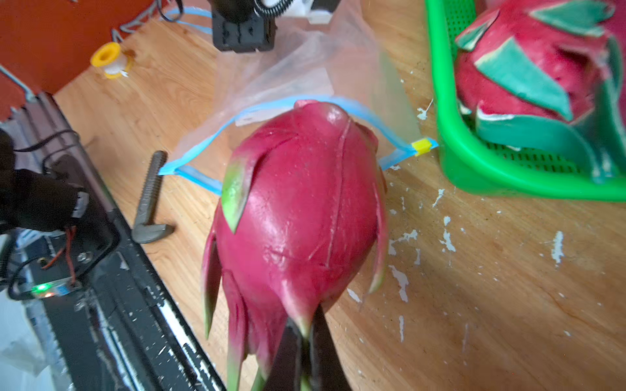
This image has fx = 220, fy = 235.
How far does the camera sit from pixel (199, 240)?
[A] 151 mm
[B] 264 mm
B
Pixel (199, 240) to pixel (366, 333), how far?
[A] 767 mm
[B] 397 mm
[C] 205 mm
C
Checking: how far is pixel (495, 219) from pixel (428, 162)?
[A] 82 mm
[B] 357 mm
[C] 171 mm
A
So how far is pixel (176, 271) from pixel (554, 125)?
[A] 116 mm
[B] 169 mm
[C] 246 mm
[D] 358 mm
D
